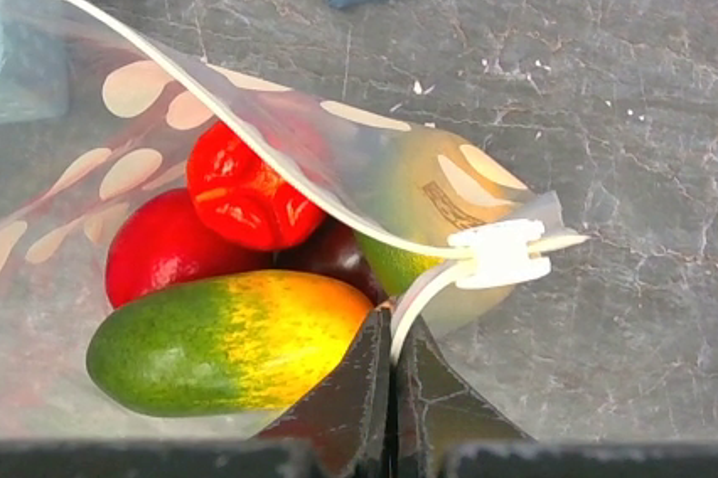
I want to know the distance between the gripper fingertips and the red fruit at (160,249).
17.9 cm
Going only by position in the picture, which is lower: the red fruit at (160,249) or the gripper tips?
The gripper tips
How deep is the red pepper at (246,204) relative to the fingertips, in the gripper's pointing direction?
10.5 cm
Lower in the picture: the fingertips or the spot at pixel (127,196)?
The fingertips
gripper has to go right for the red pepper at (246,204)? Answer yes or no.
No
